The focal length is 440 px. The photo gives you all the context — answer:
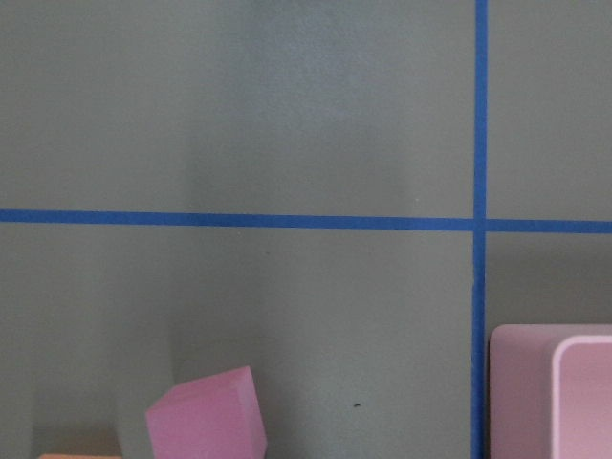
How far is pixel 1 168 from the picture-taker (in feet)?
1.134

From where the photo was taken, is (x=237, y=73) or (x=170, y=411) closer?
(x=170, y=411)

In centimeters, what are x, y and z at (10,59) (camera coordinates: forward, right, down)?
(35.1, -23.7, -13.5)

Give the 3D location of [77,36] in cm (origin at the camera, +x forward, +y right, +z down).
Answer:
(35.3, -18.3, -15.3)

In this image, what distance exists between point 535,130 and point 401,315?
0.600ft

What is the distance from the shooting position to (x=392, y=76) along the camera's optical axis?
35.3cm

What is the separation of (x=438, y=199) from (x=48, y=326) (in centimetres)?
31.8

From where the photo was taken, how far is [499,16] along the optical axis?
35.8 cm

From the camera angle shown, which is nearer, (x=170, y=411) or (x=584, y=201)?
(x=170, y=411)

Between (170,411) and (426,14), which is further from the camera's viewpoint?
(426,14)

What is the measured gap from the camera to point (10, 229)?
343mm

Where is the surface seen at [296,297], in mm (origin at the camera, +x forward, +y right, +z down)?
(343, -7, 54)

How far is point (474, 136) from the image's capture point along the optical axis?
0.351m

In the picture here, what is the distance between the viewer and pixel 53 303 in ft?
1.114

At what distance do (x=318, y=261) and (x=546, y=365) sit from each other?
16.6 centimetres

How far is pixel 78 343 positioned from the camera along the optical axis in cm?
33.8

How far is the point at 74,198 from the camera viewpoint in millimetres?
345

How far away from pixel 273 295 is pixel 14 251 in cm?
20.4

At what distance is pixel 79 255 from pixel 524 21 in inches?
15.79

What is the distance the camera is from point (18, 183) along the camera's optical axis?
345 millimetres

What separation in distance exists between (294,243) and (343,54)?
15.6 centimetres
